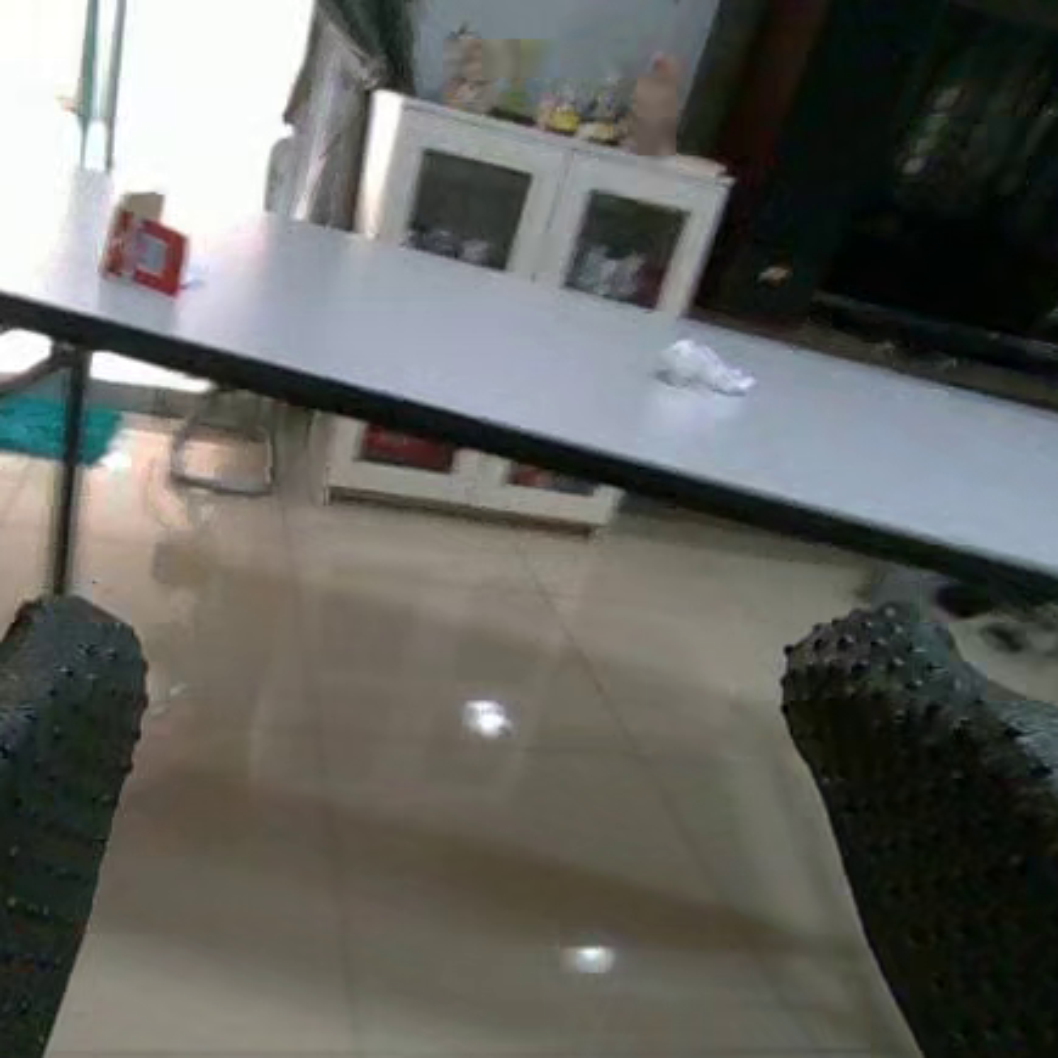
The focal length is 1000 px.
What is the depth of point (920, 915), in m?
0.083
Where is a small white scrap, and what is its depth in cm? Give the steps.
Location: (687, 363)
Opposite edges: (659, 358), (752, 377)
Size in pixels = sqrt((752 - 659)^2 + (377 - 358)^2) = 95 px
Physical size ≈ 9.5 cm
Distance from the camera = focal length * physical size / size in pixels = 1000 * 9.5 / 95 = 100.0 cm
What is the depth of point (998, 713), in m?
0.074
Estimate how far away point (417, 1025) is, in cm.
99.4
